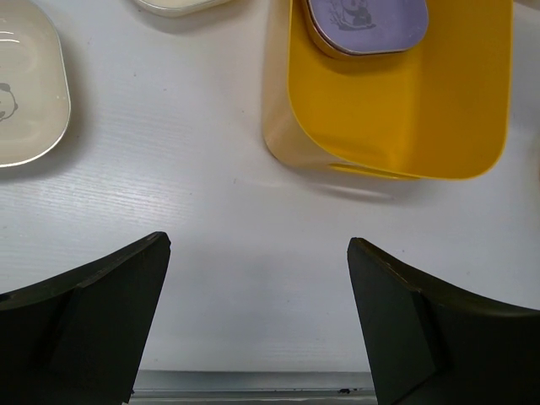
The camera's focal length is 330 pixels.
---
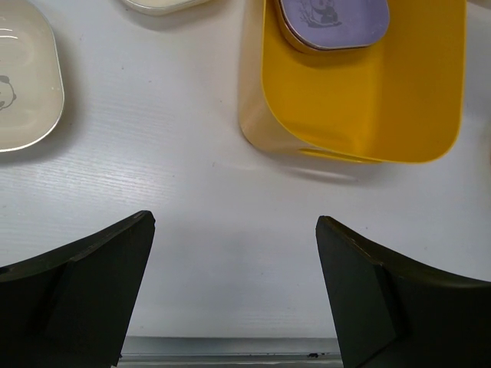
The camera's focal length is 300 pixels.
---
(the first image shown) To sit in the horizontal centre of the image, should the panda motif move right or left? right
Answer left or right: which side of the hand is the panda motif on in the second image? left
